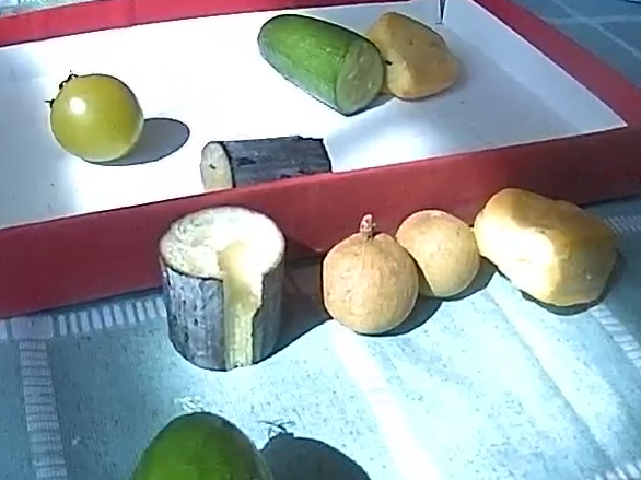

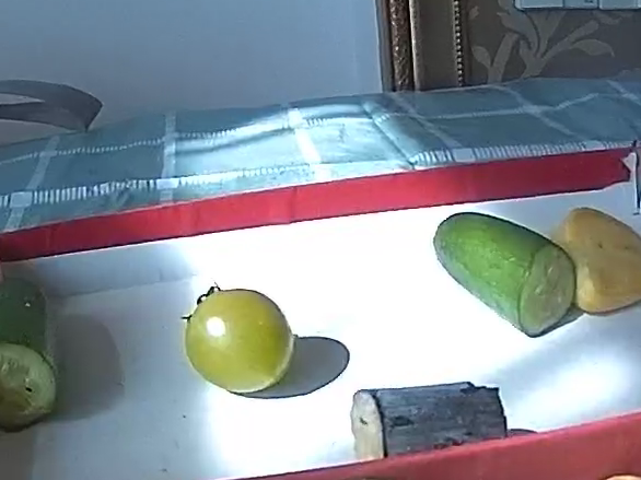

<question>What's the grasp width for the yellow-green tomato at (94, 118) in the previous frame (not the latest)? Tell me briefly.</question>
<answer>0.036m or so.</answer>
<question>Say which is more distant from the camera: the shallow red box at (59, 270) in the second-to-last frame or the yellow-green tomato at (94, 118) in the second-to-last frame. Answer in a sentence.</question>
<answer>It would be the yellow-green tomato.</answer>
